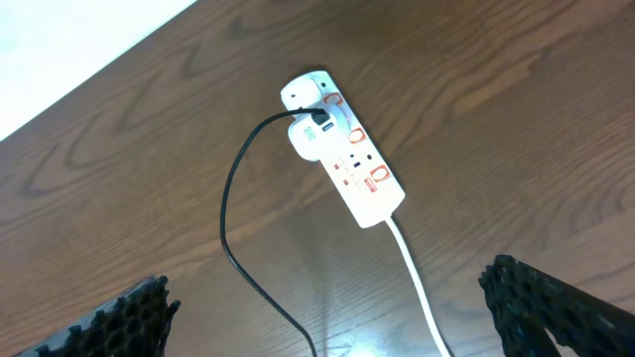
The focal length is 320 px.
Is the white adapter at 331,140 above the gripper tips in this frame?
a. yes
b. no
a.
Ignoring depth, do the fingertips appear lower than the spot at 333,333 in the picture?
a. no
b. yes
a.
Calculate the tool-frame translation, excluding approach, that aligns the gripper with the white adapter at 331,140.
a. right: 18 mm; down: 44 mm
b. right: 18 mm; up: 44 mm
a.
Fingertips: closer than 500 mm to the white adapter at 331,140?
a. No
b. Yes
b.
